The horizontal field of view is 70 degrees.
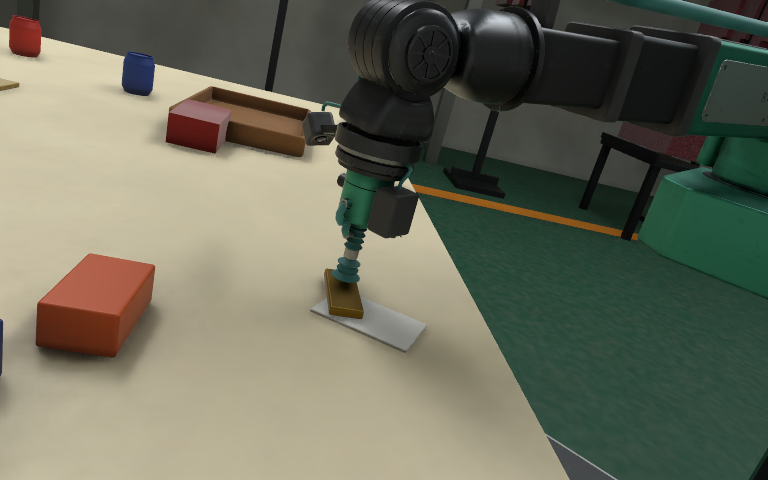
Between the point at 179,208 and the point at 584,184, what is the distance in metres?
6.669

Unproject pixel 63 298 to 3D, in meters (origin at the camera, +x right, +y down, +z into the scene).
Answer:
(-0.187, 0.034, 0.323)

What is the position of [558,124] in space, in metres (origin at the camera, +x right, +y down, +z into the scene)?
(2.124, -1.406, 6.737)

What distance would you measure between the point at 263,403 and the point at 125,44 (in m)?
6.626

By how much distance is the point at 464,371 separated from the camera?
1.368 feet

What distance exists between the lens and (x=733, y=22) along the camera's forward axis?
0.580 metres

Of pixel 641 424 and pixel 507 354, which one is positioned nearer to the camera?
pixel 641 424

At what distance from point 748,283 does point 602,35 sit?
0.340m

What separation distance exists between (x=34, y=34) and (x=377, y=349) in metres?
1.147

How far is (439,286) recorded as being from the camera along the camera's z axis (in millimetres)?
559

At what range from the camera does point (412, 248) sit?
645 mm

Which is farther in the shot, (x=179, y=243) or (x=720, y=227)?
(x=720, y=227)

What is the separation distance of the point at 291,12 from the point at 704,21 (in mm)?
6033

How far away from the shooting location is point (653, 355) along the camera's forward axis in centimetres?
247.9

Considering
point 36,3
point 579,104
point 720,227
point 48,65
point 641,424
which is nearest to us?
point 579,104

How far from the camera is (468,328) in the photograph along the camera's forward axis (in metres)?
0.486

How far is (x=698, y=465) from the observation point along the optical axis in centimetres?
176.6

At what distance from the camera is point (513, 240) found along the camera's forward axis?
3.646 meters

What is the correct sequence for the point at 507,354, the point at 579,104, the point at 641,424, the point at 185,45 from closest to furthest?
1. the point at 579,104
2. the point at 641,424
3. the point at 507,354
4. the point at 185,45

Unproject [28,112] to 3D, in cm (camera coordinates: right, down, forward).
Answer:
(-49.8, -17.9, 77.5)

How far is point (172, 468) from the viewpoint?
10.49 inches

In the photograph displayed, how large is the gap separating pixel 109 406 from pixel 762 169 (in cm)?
79.1
